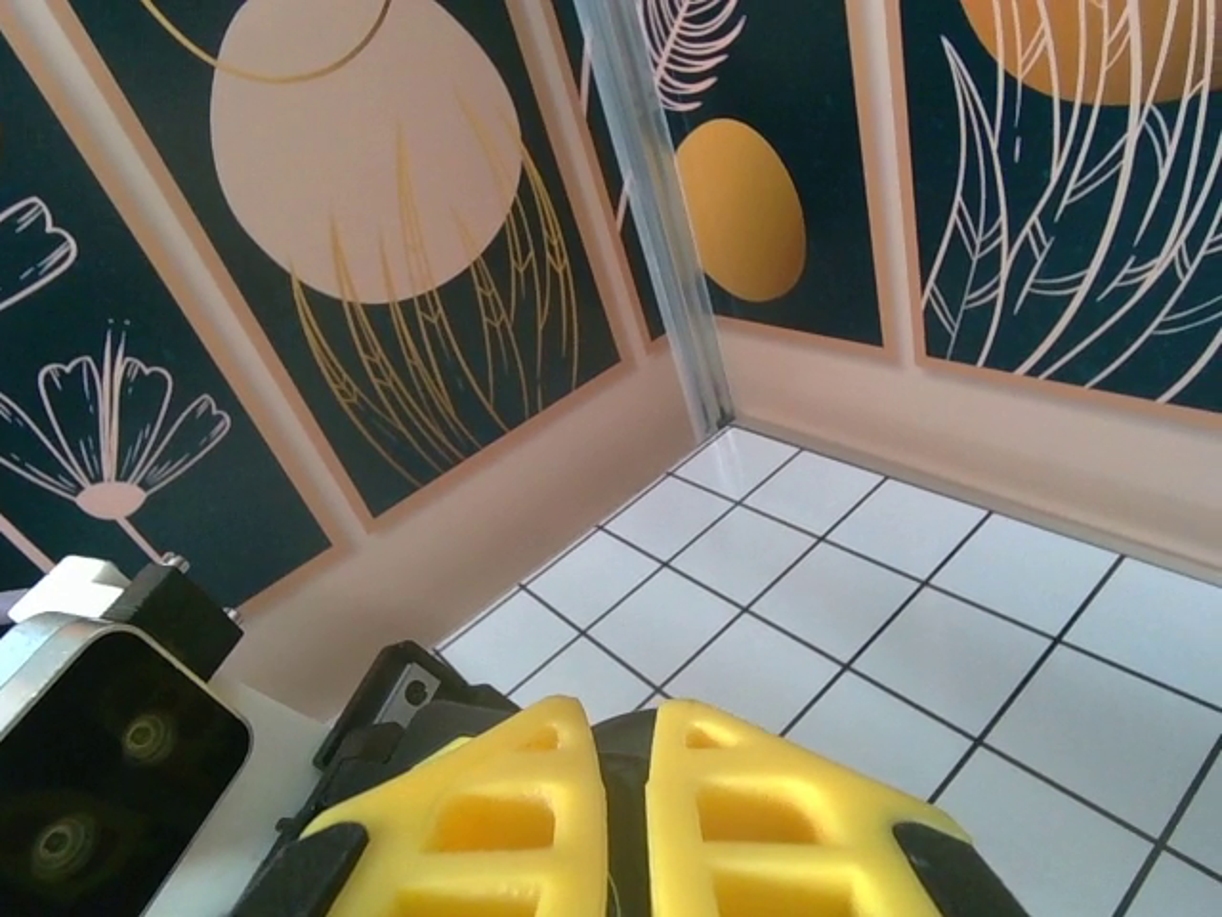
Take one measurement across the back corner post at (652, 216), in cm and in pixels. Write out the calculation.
Physical size ≈ 5.3 cm
Endpoints: (633, 222), (683, 209)
Size in the image = √((683 − 633)² + (222 − 209)²) = 52 px
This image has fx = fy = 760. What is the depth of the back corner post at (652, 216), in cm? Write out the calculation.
Depth = focal length × physical size ÷ size in the image = 760 × 5.3 ÷ 52 = 77.5 cm
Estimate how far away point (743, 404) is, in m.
0.878
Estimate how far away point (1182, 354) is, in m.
0.481
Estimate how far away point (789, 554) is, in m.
0.656
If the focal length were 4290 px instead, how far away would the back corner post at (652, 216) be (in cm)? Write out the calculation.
Depth = focal length × physical size ÷ size in the image = 4290 × 5.3 ÷ 52 = 437.2 cm
